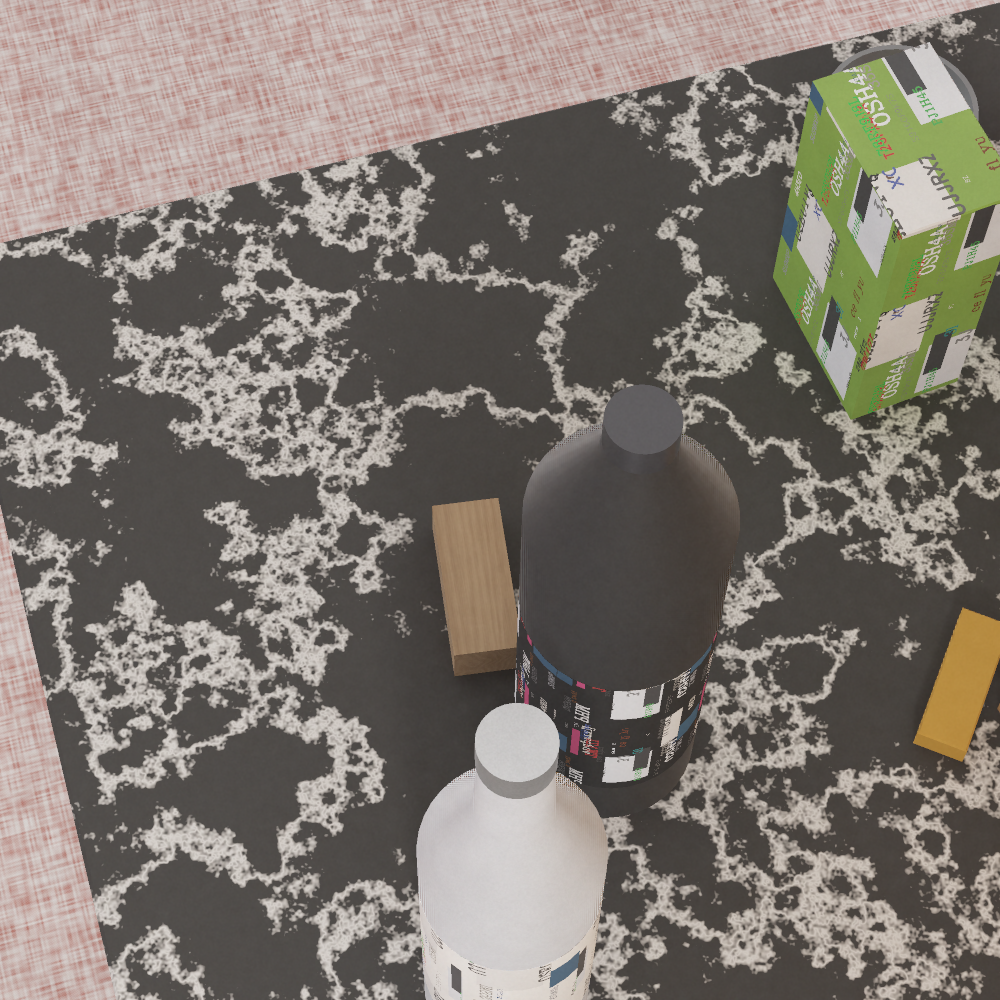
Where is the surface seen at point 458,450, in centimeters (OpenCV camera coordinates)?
(-2.1, -2.6, 125.3)

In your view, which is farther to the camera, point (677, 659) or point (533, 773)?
point (677, 659)

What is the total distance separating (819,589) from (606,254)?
0.738 ft

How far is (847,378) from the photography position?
124.6 centimetres

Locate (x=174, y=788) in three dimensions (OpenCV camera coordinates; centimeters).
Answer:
(-15.7, 13.9, 116.6)

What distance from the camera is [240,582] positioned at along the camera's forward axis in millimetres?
1217

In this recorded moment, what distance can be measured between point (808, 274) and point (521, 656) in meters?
0.298

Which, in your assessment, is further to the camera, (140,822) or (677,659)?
(140,822)

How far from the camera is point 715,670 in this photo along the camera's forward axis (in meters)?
1.197

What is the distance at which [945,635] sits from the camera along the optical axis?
1.207 meters

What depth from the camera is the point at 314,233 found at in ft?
4.311

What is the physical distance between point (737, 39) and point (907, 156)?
1188 millimetres

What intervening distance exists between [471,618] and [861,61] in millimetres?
406

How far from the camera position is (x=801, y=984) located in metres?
1.124

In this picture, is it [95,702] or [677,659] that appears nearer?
[677,659]

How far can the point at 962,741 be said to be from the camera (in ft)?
3.824

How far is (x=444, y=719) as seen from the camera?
1.184m
